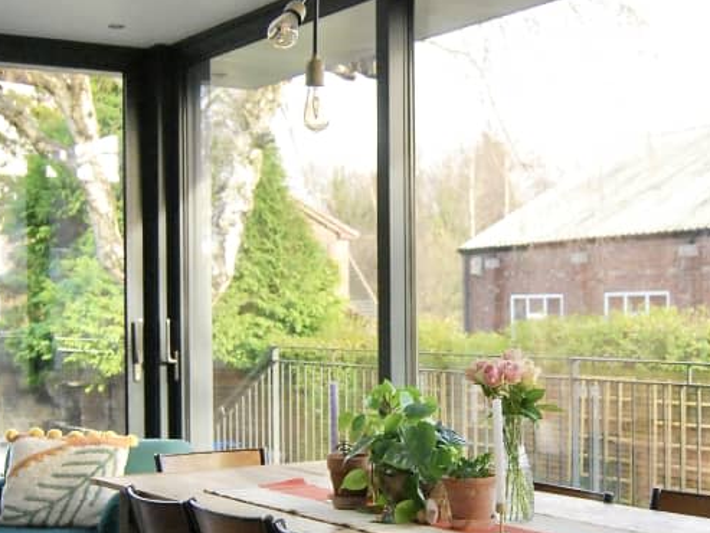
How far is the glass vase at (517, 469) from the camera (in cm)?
329.9
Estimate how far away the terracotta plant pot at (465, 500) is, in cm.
330.3
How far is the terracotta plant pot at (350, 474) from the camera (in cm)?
363.9
